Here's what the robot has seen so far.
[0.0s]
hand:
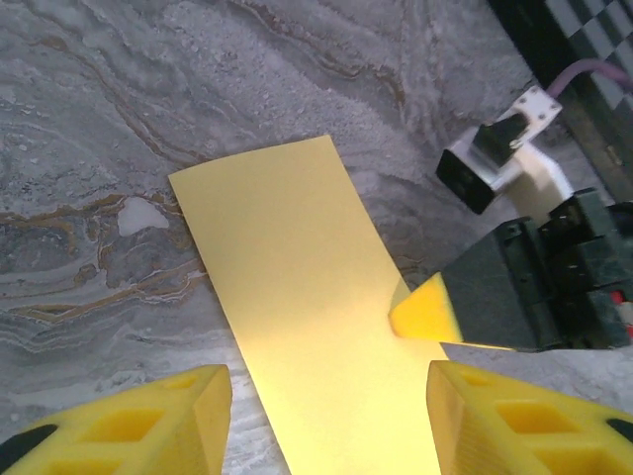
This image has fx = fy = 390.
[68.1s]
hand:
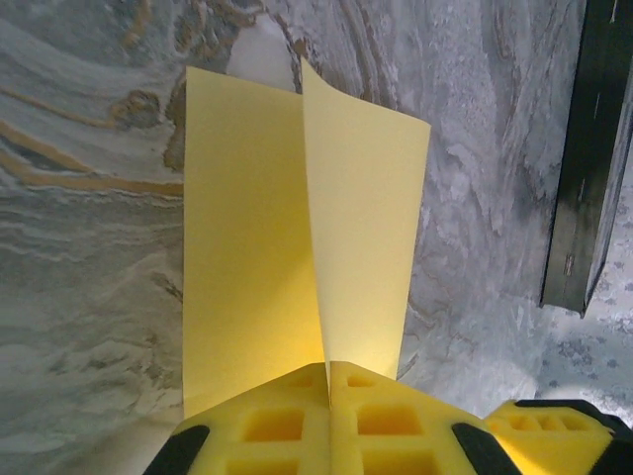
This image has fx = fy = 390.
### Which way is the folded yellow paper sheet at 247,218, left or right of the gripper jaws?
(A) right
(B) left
B

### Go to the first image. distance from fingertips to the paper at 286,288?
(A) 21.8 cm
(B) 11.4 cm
B

